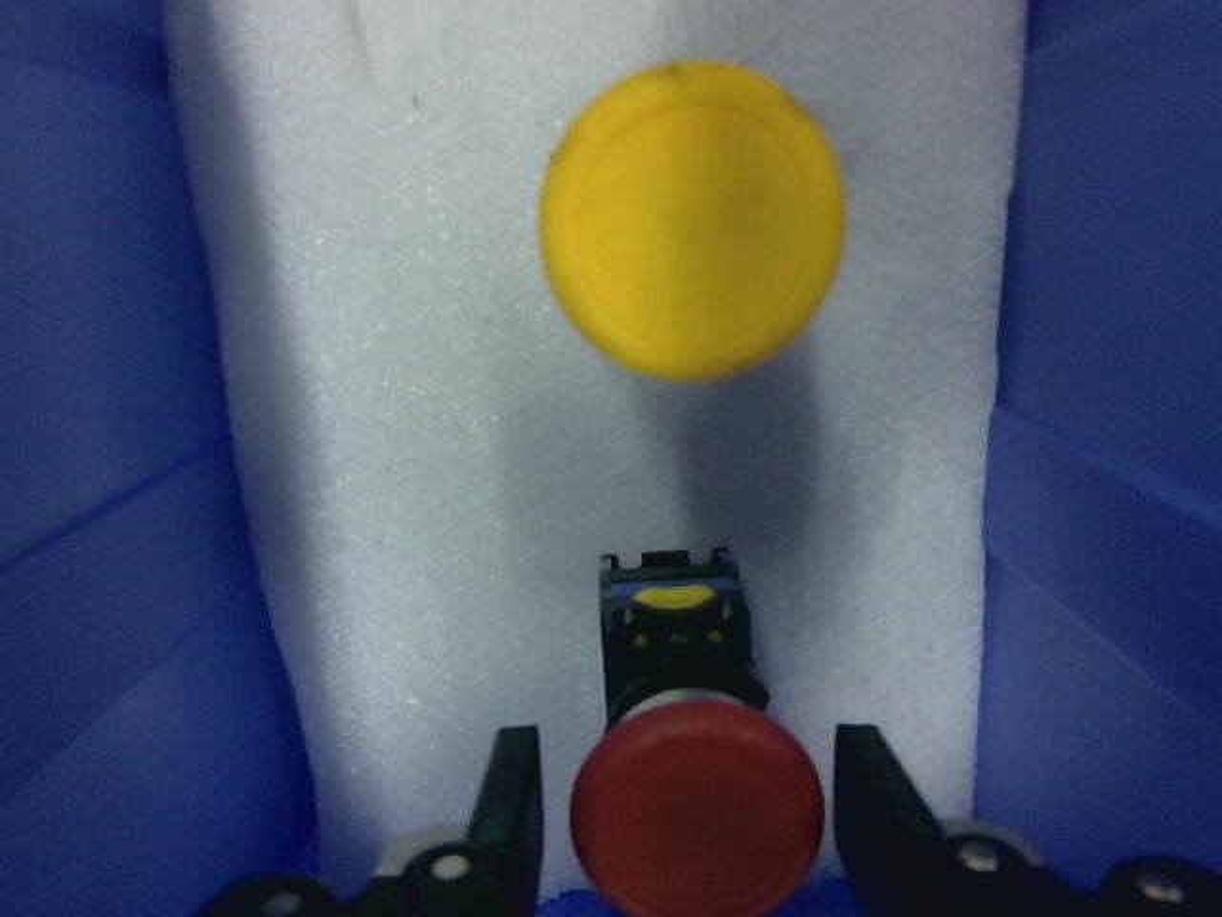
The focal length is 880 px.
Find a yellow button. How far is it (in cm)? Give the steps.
Location: (694, 220)
Opposite edges: (581, 331), (803, 110)
Span in pixels = √((803 − 581)² + (331 − 110)²) = 313 px
Physical span ≈ 3.9 cm
Depth = focal length × physical span ÷ span in pixels = 880 × 3.9 ÷ 313 = 11.0 cm
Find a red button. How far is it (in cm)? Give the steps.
Location: (697, 797)
Opposite edges: (571, 809), (823, 809)
Span in pixels = 823 − 571 = 252 px
Physical span ≈ 3.9 cm
Depth = focal length × physical span ÷ span in pixels = 880 × 3.9 ÷ 252 = 13.6 cm
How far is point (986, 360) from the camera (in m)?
0.195
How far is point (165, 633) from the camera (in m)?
0.171
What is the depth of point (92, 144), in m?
0.162
